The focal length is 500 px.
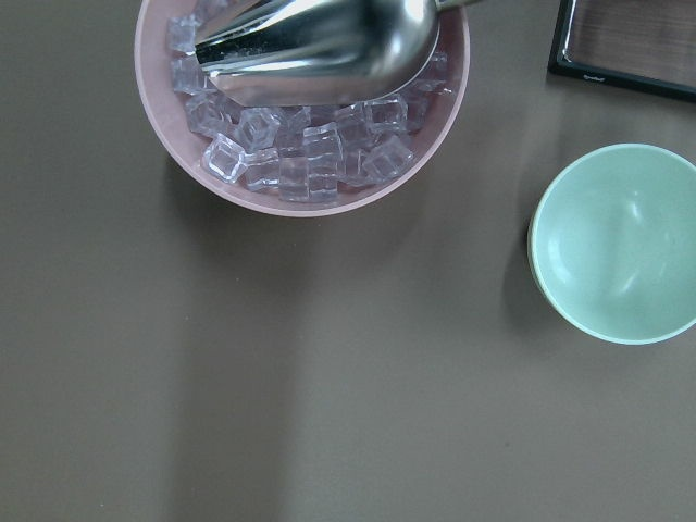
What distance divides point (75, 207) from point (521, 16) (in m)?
0.380

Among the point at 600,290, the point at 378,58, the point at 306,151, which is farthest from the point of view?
the point at 600,290

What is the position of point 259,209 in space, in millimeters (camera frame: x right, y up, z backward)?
(-55, 30, -305)

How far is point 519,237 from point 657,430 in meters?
0.182

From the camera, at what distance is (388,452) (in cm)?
38.6

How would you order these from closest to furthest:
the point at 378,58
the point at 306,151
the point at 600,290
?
the point at 378,58 → the point at 306,151 → the point at 600,290

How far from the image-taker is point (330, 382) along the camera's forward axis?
0.387m

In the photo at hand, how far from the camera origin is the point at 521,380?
387 millimetres

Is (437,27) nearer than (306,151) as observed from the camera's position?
Yes

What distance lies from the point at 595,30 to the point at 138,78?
0.336 meters

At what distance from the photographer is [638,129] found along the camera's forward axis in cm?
39.3

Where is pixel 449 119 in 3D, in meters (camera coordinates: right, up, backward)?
(0.059, 0.082, -0.295)

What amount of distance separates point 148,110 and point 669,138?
38.2 centimetres

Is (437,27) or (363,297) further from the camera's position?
(363,297)

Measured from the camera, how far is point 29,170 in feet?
1.286

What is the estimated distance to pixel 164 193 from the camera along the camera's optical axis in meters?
0.391

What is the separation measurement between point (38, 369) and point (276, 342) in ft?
0.607

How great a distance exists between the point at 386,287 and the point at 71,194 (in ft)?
0.840

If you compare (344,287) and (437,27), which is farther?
(344,287)

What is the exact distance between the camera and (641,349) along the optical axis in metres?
0.388

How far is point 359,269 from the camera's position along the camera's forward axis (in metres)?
0.390

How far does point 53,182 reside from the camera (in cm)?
39.2

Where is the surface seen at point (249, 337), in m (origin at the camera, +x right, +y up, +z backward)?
(-0.077, -0.060, -0.388)
